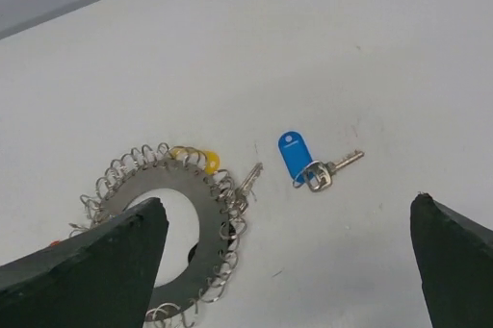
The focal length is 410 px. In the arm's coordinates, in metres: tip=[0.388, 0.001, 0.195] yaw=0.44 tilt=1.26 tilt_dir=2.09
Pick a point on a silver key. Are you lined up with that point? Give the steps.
Silver key: at (322, 171)
Where the gripper would land if it went straight down: (348, 258)
Offset right in the picture ≈ -0.018 m
Offset up in the picture ≈ 0.072 m
Picture right, in the arm's axes = (cos(yaw), sin(yaw)) = (cos(0.44), sin(0.44)) = (0.905, 0.426)
Picture up, in the arm's axes = (-sin(yaw), cos(yaw)) = (-0.426, 0.905)
Move = offset right * picture right + offset up * picture up = -0.018 * (0.905, 0.426) + 0.072 * (-0.426, 0.905) = (-0.047, 0.057) m
New position = tip + move = (0.388, 0.001) + (-0.047, 0.057) = (0.341, 0.058) m
Distance to move = sqrt((-0.047)^2 + 0.057^2) = 0.074 m
Lined up (within 0.02 m)? 0.074 >= 0.02, so no
